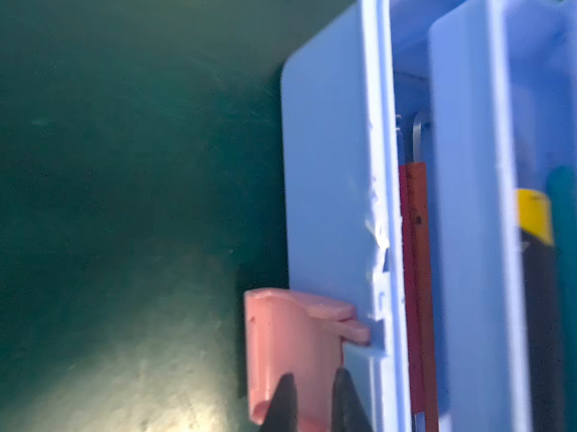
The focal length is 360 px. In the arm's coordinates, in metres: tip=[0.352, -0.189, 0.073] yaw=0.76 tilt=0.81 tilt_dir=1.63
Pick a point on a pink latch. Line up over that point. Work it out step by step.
Pink latch: at (299, 326)
Where the gripper would land: (225, 319)
Error right in the image ≈ 0.011 m
Error up in the image ≈ 0.005 m
Image right, in the arm's axes = (cos(yaw), sin(yaw)) = (cos(0.76), sin(0.76)) = (0.725, 0.689)
Image up, in the arm's axes = (-sin(yaw), cos(yaw)) = (-0.689, 0.725)
Move = error right × image right + error up × image up = 0.011 × (0.725, 0.689) + 0.005 × (-0.689, 0.725) = (0.005, 0.011) m
New position = tip + move = (0.352, -0.189) + (0.005, 0.011) = (0.357, -0.178) m
Distance to move = √(0.005² + 0.011²) = 0.012 m
Lined up before moving (within 0.02 m)? 0.012 < 0.02, so yes
